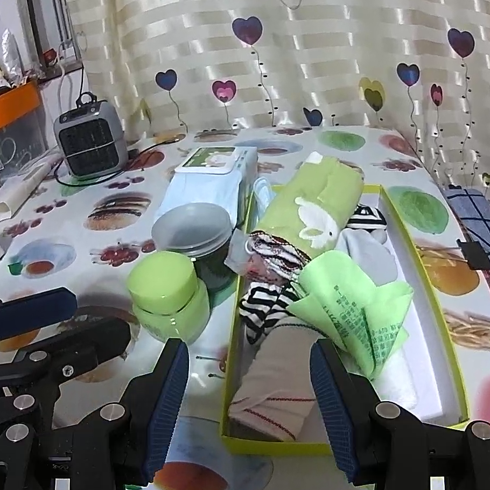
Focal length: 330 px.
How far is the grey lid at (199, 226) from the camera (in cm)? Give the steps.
Real size ≈ 6.7 cm
Edge pixels: (155, 246), (228, 214)
Size in pixels = √((228 - 155)² + (246 - 214)²) = 80 px
Depth = focal length × real size / size in pixels = 330 × 6.7 / 80 = 27.6 cm
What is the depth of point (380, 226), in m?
0.307
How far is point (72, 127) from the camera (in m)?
0.459
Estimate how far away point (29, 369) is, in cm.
9.1
